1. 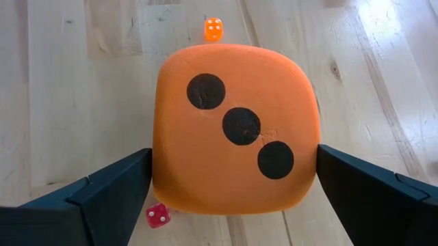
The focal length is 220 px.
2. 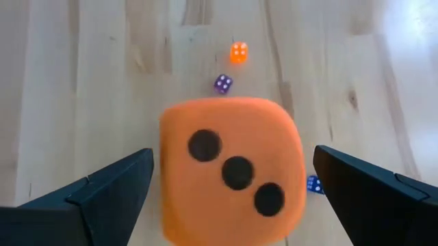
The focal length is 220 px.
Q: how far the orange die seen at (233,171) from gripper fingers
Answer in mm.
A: 7 mm.
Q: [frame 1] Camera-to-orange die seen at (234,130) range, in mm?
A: 100 mm.
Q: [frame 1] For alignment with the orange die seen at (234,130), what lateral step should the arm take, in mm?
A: Left: 3 mm.
